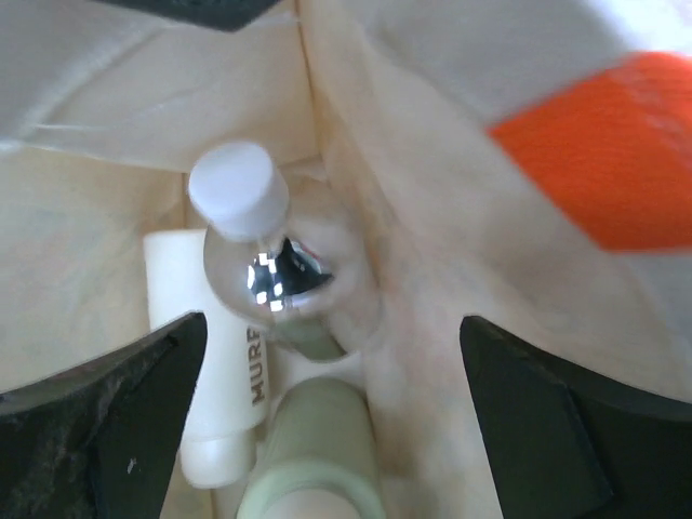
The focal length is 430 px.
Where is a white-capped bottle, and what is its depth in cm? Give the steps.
Pixel: (229, 406)
Edges: (184, 230), (239, 478)
Size in pixels = sqrt((239 - 184)**2 + (478 - 230)**2) = 254 px
Actual size ~ 15.5 cm
Distance from the camera = focal length * actual size / size in pixels = 430 * 15.5 / 254 = 26.2 cm
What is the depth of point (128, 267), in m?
0.309
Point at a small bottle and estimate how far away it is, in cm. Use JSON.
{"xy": [287, 264], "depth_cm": 17.4}
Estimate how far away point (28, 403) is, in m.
0.074
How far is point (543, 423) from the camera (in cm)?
9.2
